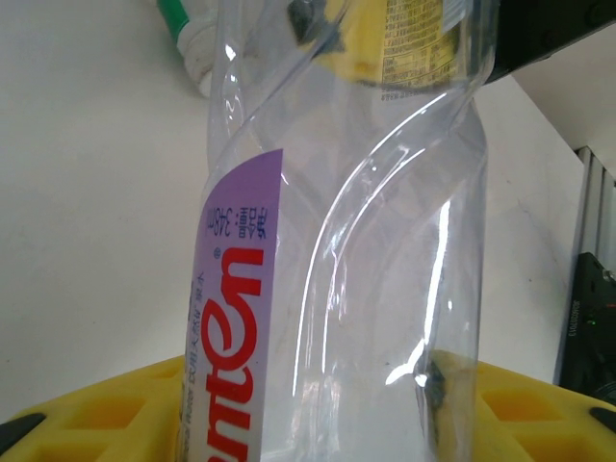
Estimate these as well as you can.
1. Is it the case that the surface at (x=168, y=333) is closer to the camera than the surface at (x=551, y=111)? Reply YES or NO.
YES
2. Work out how far the surface at (x=8, y=107) is from the surface at (x=173, y=283). Answer in a sentence.
My estimate is 11.1 centimeters.
3. Compare the depth of the surface at (x=173, y=283) and the surface at (x=170, y=105); which is closer to the camera? Answer in a sentence.
The surface at (x=173, y=283) is nearer.
4. What's the camera depth reading for the surface at (x=8, y=107)? Answer in a sentence.
It's roughly 17.3 centimeters from the lens.
